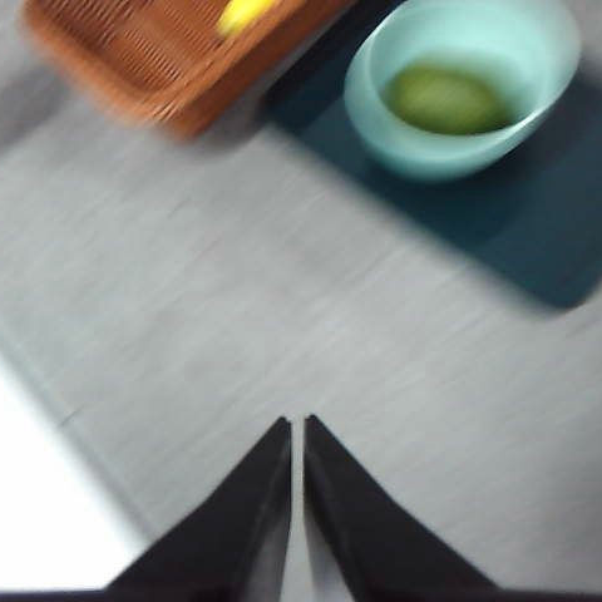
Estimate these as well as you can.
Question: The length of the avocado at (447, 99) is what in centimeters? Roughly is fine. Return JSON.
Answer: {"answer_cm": 8}

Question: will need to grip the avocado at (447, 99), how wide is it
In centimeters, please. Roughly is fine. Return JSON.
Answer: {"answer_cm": 4}

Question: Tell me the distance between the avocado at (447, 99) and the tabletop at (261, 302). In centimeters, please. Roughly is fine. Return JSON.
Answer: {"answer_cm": 17}

